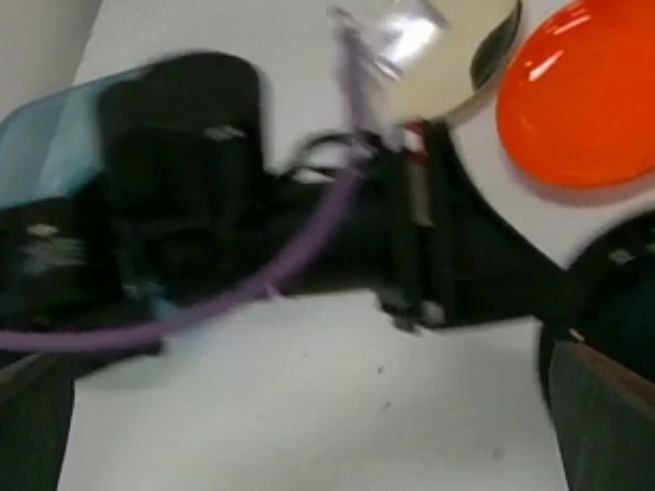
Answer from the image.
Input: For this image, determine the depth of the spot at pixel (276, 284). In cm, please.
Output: ~37.4 cm
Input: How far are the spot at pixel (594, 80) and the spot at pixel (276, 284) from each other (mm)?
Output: ~300 mm
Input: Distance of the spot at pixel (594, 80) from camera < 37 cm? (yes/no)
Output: no
